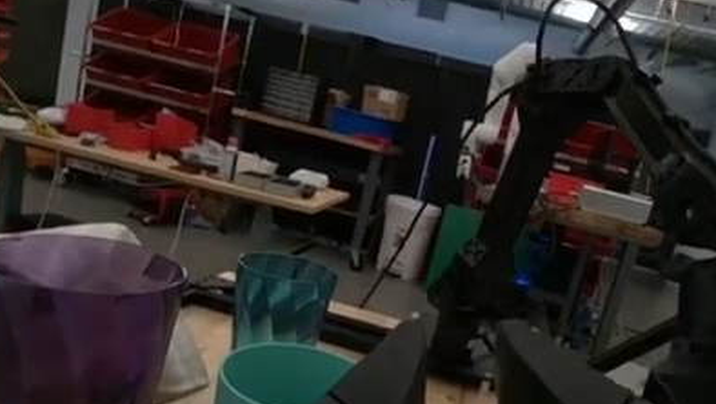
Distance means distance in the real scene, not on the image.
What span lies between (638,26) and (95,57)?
3.91 meters

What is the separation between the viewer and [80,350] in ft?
0.86

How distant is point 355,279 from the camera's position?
142.40 inches

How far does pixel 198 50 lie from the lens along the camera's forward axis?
391.7cm

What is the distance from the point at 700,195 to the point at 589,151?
10.662 ft

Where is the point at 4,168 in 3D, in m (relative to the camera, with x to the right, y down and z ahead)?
(-1.520, -0.138, 2.708)

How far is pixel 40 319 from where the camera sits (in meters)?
0.25

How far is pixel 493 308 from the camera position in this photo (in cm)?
72.9

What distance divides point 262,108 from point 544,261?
78.26 inches

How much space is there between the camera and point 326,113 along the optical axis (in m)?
3.83

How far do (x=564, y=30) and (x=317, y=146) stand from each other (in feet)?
7.50

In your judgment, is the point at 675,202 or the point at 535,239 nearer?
the point at 675,202

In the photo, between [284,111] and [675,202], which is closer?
[675,202]

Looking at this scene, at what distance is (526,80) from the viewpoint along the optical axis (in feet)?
2.24

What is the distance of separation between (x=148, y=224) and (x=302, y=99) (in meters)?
1.23

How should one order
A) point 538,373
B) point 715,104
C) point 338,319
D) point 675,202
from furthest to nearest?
point 715,104, point 338,319, point 675,202, point 538,373

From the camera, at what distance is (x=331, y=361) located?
30.8cm

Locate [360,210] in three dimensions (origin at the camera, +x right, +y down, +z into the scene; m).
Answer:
(0.025, 0.056, 3.702)

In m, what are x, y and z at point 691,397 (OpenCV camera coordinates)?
(0.232, 0.136, 0.378)

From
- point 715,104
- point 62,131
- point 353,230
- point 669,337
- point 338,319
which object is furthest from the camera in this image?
point 715,104

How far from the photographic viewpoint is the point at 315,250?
385.1 centimetres

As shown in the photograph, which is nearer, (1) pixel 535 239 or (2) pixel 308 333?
(2) pixel 308 333

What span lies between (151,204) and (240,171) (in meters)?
1.64
